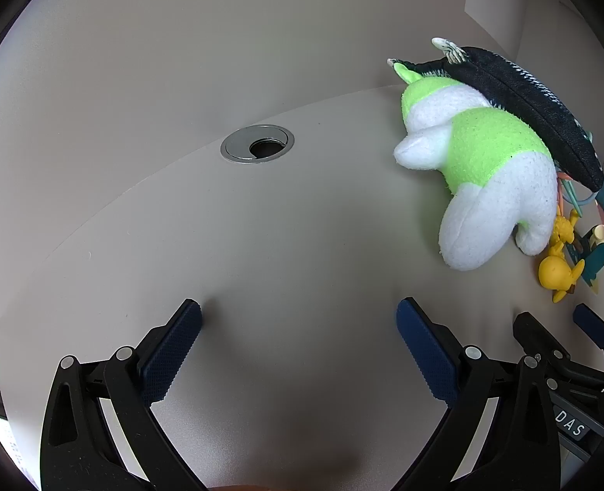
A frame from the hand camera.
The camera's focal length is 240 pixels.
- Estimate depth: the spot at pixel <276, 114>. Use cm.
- 22.6 cm
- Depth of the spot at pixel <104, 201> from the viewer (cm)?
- 15.3 cm
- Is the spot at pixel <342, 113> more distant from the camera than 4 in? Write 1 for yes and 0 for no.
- 1
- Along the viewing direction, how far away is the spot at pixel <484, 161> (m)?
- 0.091 m
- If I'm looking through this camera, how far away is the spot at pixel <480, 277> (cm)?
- 12.0 cm
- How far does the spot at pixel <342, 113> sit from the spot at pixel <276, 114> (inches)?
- 2.9 in
